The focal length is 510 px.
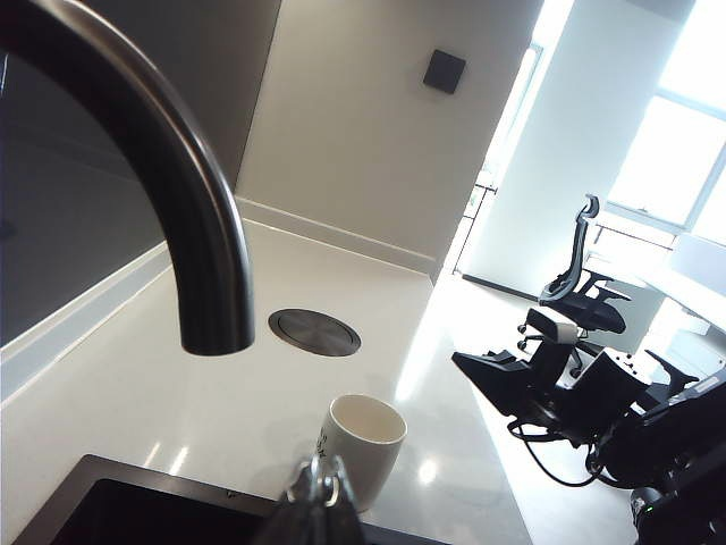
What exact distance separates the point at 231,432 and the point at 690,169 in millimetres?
3996

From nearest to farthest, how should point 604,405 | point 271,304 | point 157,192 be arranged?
point 157,192 < point 604,405 < point 271,304

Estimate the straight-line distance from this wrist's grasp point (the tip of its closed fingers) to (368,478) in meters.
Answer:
0.47

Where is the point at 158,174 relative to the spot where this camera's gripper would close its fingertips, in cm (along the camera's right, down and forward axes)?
(-5.3, -6.7, 5.5)

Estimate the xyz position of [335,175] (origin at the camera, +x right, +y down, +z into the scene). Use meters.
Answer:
(-0.097, -0.257, 1.341)

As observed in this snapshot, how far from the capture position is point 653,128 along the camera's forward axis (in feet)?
11.67

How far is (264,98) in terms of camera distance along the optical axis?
127.8 cm

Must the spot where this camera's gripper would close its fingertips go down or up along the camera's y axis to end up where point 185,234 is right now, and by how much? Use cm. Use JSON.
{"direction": "up", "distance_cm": 5.0}

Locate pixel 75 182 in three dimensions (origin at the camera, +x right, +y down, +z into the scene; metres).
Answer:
(-0.331, -0.102, 0.577)

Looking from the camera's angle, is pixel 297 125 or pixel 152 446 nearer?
pixel 152 446

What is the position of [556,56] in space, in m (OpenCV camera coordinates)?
(1.184, -1.401, 3.334)

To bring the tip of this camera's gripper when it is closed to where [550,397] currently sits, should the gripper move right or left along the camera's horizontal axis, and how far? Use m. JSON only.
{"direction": "right", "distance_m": 0.219}

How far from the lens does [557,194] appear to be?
11.868 feet

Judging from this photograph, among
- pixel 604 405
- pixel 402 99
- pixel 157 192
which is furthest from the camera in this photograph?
pixel 402 99

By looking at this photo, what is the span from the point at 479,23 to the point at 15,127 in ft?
3.50

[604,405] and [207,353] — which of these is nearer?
[207,353]

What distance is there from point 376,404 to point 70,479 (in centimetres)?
30.0

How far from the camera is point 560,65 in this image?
3.35m

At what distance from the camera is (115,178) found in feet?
2.19

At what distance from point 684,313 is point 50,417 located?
396.1 centimetres

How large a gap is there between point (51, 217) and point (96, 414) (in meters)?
0.22

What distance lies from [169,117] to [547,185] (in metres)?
3.72

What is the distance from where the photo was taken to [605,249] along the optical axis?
3.85 metres

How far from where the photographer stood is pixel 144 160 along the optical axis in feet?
0.49

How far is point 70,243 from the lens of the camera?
0.61 meters

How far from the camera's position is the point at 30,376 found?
56.7 centimetres

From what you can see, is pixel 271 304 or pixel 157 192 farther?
pixel 271 304
